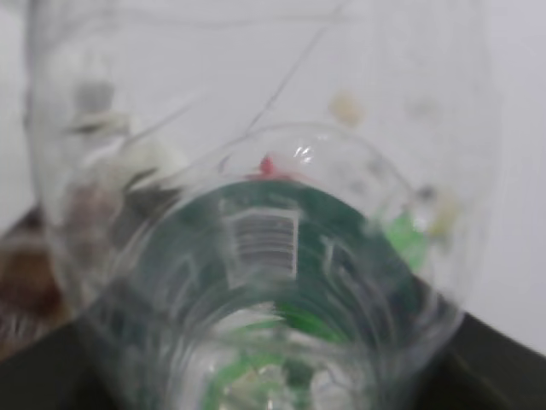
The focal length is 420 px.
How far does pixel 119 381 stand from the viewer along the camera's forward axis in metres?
0.081

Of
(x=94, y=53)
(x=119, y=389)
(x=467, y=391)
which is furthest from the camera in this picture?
(x=94, y=53)

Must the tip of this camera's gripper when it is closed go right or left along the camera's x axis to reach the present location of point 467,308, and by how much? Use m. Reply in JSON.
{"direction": "right", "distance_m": 0.165}

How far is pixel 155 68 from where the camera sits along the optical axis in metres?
0.334

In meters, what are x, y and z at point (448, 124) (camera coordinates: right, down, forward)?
(0.156, -0.059, 0.379)

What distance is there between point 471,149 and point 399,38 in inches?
4.71

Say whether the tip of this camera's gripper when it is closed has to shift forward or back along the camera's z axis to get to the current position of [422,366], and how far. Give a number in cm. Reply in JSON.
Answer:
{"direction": "back", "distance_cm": 4.4}

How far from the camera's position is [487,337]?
7.3cm

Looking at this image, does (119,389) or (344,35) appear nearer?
(119,389)

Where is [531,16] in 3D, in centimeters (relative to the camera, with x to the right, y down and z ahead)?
(22.5, -15.1, 36.9)

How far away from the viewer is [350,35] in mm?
379

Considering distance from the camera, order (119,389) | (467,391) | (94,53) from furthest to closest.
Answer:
(94,53)
(119,389)
(467,391)

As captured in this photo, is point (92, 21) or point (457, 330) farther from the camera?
point (92, 21)

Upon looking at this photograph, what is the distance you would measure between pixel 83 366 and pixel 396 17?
39.8 cm

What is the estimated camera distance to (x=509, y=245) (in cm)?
35.0

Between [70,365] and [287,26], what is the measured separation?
0.348 m

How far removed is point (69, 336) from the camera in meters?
0.077

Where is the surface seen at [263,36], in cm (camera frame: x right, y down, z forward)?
(-1.0, -13.1, 36.0)

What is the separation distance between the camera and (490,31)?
380 mm

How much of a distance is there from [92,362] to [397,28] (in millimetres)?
391

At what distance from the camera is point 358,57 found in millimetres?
377

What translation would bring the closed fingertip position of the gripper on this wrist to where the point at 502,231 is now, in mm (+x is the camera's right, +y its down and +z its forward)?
(192, 9, 234)

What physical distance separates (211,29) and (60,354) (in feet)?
1.056

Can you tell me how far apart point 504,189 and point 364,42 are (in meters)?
0.177

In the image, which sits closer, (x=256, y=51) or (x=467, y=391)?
(x=467, y=391)

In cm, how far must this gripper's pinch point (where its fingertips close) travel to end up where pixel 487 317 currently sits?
30.2

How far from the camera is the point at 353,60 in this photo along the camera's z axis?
0.376 metres
